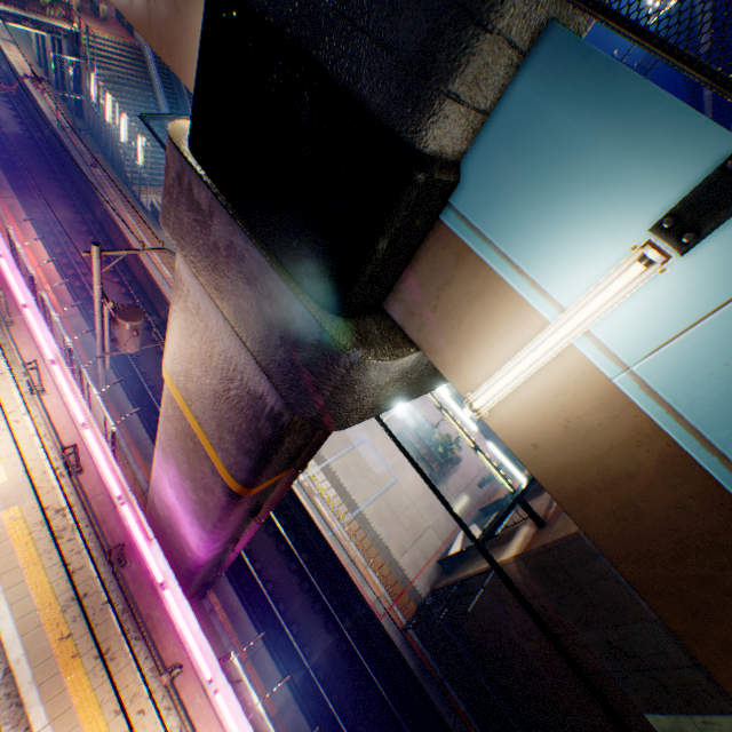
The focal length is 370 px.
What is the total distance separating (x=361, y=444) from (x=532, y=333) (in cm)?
1977

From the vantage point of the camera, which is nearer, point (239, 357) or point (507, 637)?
point (239, 357)

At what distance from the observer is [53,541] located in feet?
28.5

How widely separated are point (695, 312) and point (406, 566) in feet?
63.5

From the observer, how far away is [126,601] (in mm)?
8539

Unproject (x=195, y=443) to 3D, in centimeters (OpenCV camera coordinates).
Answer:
(-342, 154, 732)

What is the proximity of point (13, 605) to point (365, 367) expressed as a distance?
9.93 meters

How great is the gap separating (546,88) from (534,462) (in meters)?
2.94

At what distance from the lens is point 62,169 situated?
27.0m

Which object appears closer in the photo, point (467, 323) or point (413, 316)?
point (467, 323)

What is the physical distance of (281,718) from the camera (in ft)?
42.8

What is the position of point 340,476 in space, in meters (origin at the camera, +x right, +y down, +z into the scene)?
(-1.41, 6.06, 20.09)

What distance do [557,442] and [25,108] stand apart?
4531 cm

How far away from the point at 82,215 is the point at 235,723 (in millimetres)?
29868

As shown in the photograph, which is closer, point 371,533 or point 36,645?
point 36,645

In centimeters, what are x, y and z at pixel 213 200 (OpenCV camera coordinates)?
(-176, -190, 421)

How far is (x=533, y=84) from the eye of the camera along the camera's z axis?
2561 mm

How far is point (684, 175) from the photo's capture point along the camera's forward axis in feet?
7.19

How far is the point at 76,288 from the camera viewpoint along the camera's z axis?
21.4m

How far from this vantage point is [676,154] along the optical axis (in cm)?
219

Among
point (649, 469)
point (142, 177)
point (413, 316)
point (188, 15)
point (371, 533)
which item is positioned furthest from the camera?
point (142, 177)

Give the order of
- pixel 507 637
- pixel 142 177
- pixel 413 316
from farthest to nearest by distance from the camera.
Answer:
pixel 142 177 > pixel 507 637 > pixel 413 316

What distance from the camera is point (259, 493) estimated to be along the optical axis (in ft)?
24.9
